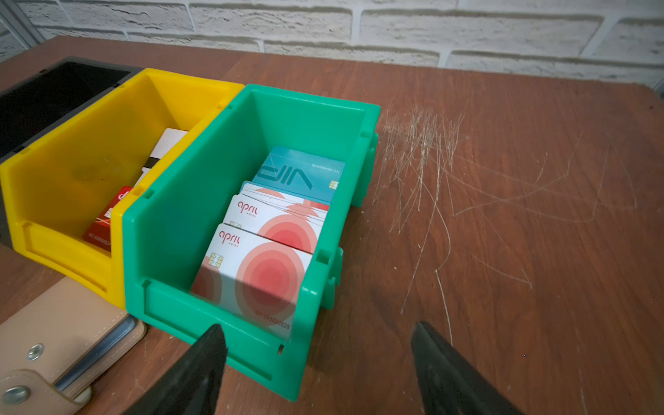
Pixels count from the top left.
### Please report the distance between the lens and the green bin at <172, 200>. In centimetres, please. A rough figure will do.
15 centimeters

### Find the depth of the yellow bin at <65, 259>. In centimetres, please. A rough figure will do.
16 centimeters

### What distance separates the yellow bin at <65, 259> from the green bin at <172, 200>, in centimetres? A rough figure will do.
9 centimeters

### please estimate depth for the point at <114, 322>
In centimetres, please. A rough figure will do.
15 centimeters

### How distant is the point at <114, 322> from the point at <565, 48>, in centimetres? A rough figure will do.
57 centimeters

### I need to know: is the point at <521, 150> over 10 centimeters from the camera? (yes/no)
Yes

